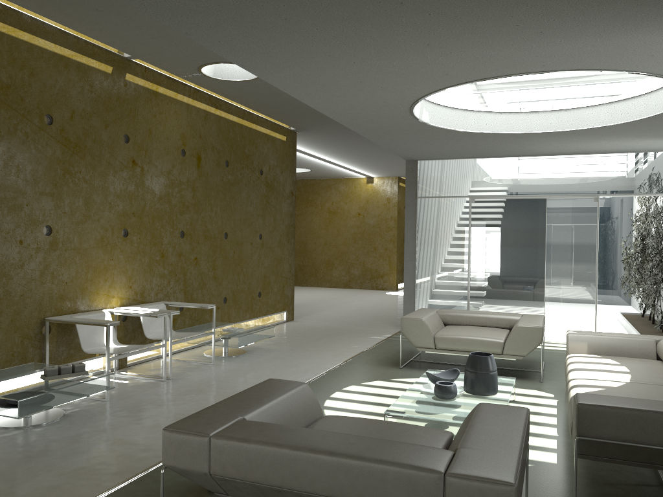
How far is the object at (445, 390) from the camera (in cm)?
442.9
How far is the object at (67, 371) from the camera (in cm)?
450.3
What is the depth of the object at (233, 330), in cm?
687.9
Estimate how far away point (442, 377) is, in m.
4.76
